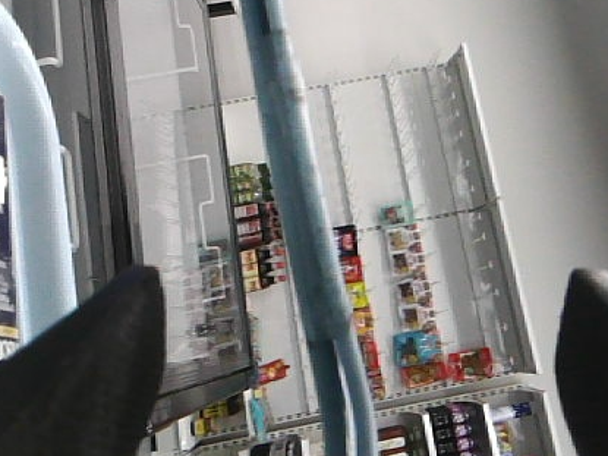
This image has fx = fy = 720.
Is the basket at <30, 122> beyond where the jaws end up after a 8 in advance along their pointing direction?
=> Nope
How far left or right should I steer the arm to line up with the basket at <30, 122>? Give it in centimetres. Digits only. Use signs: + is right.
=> -12.9
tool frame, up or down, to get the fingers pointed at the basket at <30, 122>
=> down
